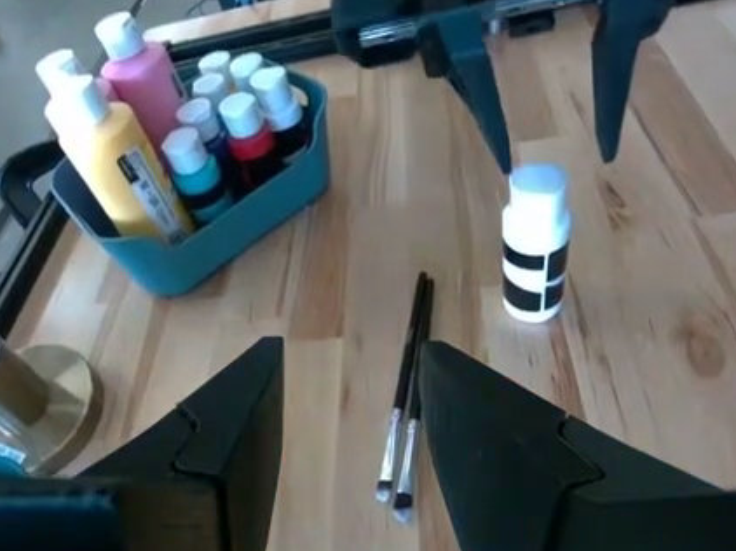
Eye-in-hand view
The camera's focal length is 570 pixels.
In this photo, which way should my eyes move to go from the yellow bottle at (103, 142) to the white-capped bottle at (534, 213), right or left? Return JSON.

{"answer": "right"}

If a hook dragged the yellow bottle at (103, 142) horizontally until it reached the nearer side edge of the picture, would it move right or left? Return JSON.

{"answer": "left"}

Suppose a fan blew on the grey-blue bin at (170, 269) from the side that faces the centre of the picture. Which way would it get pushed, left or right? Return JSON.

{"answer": "left"}

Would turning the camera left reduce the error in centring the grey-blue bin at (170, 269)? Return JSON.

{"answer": "yes"}

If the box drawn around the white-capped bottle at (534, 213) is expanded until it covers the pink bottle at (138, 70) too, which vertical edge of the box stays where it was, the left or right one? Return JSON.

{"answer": "right"}

